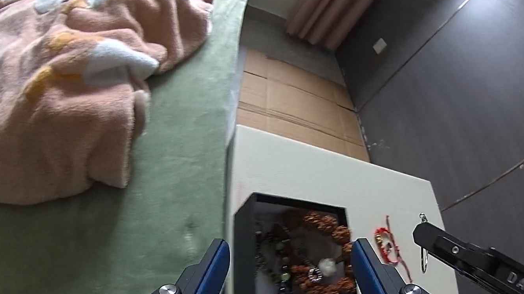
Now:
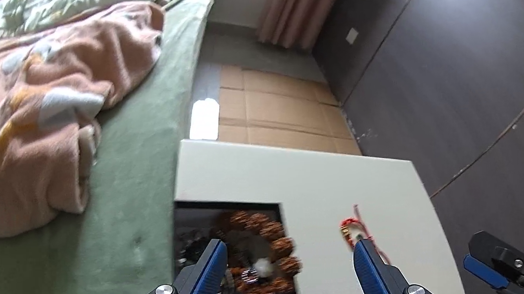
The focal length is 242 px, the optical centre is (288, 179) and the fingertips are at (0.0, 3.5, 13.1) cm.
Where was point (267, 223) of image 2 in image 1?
[338, 226]
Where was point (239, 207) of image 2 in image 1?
[305, 206]
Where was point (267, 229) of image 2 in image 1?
[339, 232]
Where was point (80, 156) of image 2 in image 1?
[135, 123]
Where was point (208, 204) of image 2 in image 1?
[280, 199]
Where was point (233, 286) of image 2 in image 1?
[295, 283]
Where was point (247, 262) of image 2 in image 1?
[309, 261]
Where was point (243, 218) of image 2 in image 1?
[316, 219]
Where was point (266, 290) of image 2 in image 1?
[330, 289]
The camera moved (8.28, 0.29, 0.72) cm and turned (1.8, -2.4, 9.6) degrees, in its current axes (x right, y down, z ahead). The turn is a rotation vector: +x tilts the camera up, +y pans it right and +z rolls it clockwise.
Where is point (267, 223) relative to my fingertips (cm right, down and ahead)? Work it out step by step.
In image 1: (338, 226)
Lens distortion: small
With the camera's turn undone = (338, 226) rotated by (-1.8, 2.4, -9.6) degrees = (357, 224)
Parallax in x = 357 − 267 = 90 px
Pixels from centre = 357 − 288 = 69 px
Depth = (focal length × move right − pixels from centre × move ahead) ÷ parallax = (242 × 8.28 − 69 × 0.72) ÷ 90 = (2003.76 − 49.68) ÷ 90 = 1954.08 ÷ 90 = 21.7 cm
Right of the camera = (x − centre x) × depth ÷ focal length = (267 − 288) × 21.7 ÷ 242 = -1.9 cm
Down from the camera = (y − centre y) × depth ÷ focal length = (223 − 179) × 21.7 ÷ 242 = 3.9 cm
From the fingertips = (right, down, depth) − fingertips = (-1.9, 3.9, 21.7) − (0.0, 3.5, 13.1) = (-1.9, 0.4, 8.6) cm
Would the fingertips close on that exact spot? no
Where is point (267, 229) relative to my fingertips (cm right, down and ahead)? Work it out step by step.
In image 1: (339, 232)
Lens distortion: small
With the camera's turn undone = (339, 232) rotated by (-1.8, 2.4, -9.6) degrees = (359, 230)
Parallax in x = 359 − 267 = 92 px
Pixels from centre = 359 − 288 = 71 px
Depth = (focal length × move right − pixels from centre × move ahead) ÷ parallax = (242 × 8.28 − 71 × 0.72) ÷ 92 = (2003.76 − 51.12) ÷ 92 = 1952.64 ÷ 92 = 21.2 cm
Right of the camera = (x − centre x) × depth ÷ focal length = (267 − 288) × 21.2 ÷ 242 = -1.8 cm
Down from the camera = (y − centre y) × depth ÷ focal length = (229 − 179) × 21.2 ÷ 242 = 4.4 cm
From the fingertips = (right, down, depth) − fingertips = (-1.8, 4.4, 21.2) − (0.0, 3.5, 13.1) = (-1.8, 0.9, 8.1) cm
Would the fingertips close on that exact spot? no
